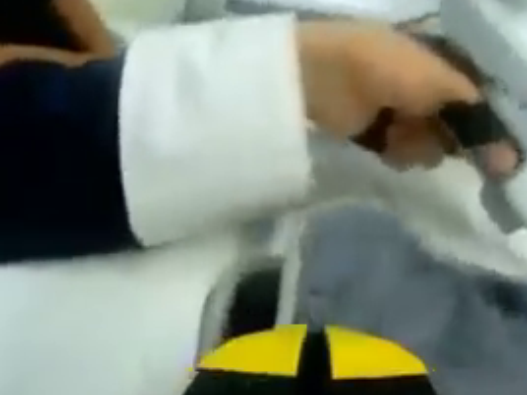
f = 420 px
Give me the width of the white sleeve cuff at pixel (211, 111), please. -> ~0.081 meters
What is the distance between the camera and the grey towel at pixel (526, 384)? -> ~0.137 meters
